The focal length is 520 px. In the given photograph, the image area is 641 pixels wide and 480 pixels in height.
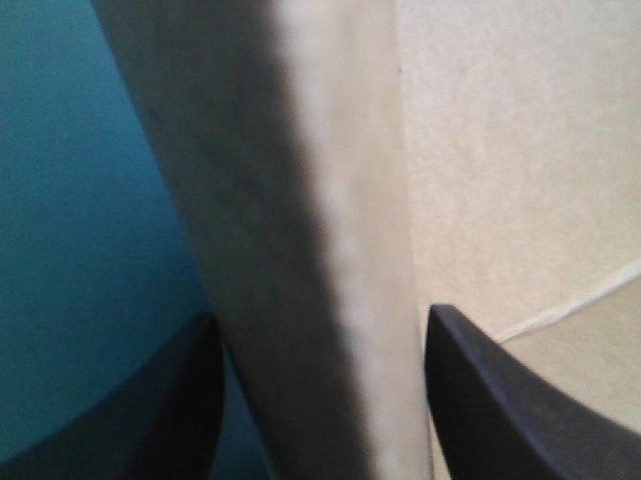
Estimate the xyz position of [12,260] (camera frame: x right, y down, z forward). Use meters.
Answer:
(-0.131, 0.008, 0.225)

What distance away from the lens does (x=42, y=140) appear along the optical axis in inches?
8.75

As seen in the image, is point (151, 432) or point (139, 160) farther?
point (139, 160)

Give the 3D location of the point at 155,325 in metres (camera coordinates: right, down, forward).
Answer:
(-0.073, 0.038, 0.236)

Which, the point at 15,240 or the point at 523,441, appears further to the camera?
the point at 15,240

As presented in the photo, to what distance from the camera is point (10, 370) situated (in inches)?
9.01

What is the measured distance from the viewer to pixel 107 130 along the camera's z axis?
226mm

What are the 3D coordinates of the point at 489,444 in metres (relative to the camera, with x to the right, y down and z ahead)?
(0.026, 0.032, 0.083)

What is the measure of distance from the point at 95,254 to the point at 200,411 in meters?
0.15

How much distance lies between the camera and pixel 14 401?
0.23 metres

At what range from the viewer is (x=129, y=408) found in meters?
0.08

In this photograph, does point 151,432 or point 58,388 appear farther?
point 58,388

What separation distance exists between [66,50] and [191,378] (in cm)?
18.6

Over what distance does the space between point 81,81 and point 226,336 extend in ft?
0.57

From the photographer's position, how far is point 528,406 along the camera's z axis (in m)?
0.08

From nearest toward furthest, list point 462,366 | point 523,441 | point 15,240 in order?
1. point 523,441
2. point 462,366
3. point 15,240

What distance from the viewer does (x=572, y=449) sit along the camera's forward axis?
0.07 m

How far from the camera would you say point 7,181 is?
22.2 cm

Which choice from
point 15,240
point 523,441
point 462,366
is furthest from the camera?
point 15,240

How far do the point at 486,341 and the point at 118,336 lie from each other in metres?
0.18

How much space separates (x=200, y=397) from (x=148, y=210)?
5.84 inches

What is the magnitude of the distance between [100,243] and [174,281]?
0.04 metres

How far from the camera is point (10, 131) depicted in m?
0.22
